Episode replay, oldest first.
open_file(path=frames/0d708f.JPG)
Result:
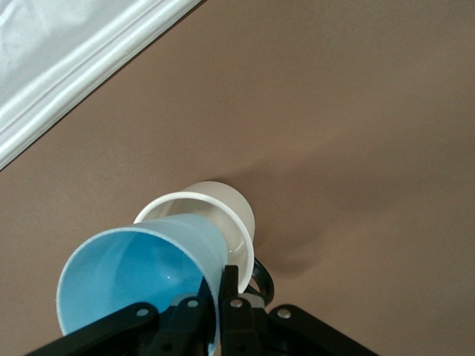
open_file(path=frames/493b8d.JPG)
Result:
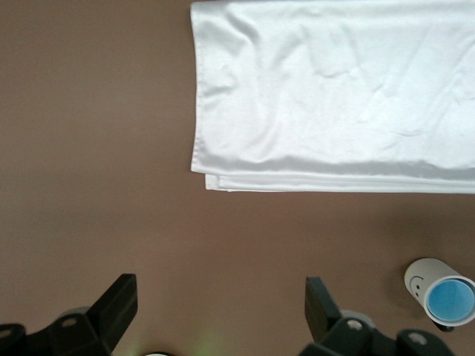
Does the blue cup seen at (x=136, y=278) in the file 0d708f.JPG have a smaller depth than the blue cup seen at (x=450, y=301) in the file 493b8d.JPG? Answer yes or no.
Yes.
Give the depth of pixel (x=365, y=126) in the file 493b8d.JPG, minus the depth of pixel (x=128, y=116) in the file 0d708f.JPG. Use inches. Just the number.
9.9
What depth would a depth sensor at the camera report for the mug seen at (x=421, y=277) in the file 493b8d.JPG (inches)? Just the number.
20.7
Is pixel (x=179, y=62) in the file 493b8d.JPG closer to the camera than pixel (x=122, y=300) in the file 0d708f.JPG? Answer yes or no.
No.
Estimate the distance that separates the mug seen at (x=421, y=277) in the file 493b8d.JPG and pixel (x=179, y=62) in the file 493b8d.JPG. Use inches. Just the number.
23.9
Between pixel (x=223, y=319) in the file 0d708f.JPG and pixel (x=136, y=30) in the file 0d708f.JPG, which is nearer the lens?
pixel (x=223, y=319) in the file 0d708f.JPG
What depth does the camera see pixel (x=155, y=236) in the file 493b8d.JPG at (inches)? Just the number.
24.2
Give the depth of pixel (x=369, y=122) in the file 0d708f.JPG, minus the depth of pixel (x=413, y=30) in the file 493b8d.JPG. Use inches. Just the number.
-9.6
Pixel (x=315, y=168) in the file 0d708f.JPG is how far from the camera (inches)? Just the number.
10.7
